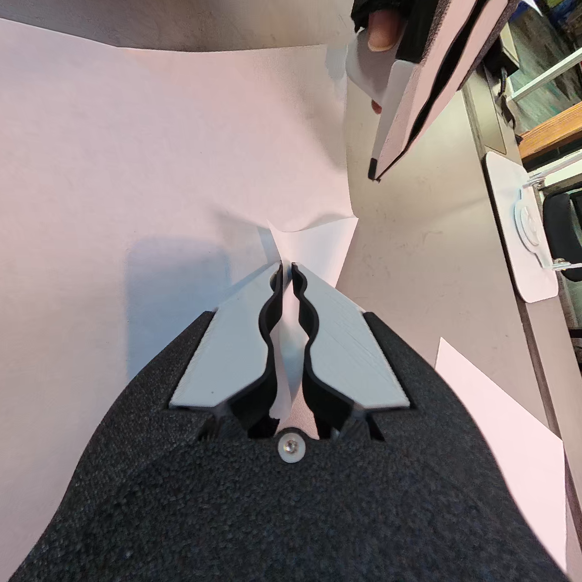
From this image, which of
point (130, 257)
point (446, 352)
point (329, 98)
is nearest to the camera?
point (130, 257)

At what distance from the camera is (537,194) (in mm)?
2607

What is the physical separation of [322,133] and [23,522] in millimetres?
263

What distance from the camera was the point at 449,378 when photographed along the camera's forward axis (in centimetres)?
22.4

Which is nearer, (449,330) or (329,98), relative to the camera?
(329,98)

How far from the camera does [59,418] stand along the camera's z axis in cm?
9.5

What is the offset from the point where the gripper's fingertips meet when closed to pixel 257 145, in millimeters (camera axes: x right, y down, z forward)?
(-22, -83, 10)

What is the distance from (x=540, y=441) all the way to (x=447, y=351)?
0.657 feet

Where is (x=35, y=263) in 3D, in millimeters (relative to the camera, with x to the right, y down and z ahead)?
(-104, -11, 99)

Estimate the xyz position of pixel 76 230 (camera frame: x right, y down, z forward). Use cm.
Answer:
(-9.5, -2.7, 10.8)

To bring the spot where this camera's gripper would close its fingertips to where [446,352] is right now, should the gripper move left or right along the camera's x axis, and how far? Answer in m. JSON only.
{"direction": "right", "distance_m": 0.145}

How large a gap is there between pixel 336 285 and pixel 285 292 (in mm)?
43

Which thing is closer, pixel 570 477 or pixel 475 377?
pixel 475 377

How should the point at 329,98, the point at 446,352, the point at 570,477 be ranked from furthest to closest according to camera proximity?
the point at 570,477 → the point at 446,352 → the point at 329,98

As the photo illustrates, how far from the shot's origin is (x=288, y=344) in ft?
0.492

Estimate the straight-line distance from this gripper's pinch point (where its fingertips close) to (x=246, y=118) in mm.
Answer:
105

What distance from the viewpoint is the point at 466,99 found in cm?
35.6

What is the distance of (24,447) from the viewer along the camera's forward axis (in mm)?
89

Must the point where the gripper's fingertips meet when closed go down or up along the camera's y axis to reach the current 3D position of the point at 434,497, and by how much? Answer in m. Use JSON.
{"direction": "down", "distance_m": 0.052}

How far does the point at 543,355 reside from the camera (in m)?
0.338

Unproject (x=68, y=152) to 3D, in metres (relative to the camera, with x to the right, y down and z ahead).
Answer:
(-0.101, -0.063, 0.111)

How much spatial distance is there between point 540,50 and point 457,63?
6153mm

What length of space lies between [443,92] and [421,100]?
2.3 cm

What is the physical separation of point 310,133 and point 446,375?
239 millimetres

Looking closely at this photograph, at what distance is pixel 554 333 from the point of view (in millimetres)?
374

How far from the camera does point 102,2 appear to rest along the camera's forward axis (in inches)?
5.06

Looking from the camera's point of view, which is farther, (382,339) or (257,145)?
(257,145)
